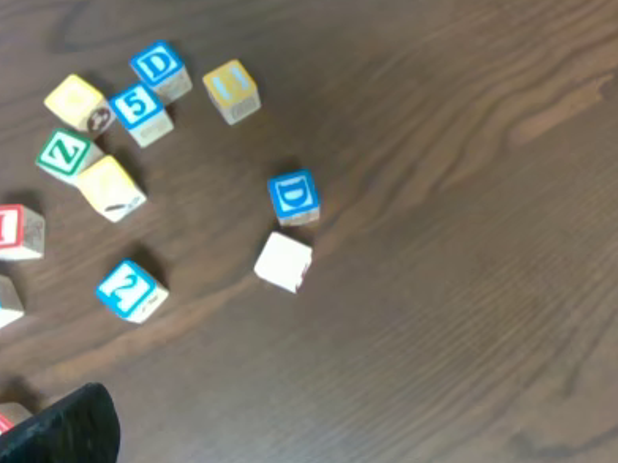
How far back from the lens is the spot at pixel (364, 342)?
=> 37.2 cm
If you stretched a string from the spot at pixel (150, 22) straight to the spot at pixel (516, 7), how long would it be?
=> 32.6 cm
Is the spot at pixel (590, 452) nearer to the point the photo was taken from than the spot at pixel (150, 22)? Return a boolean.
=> true
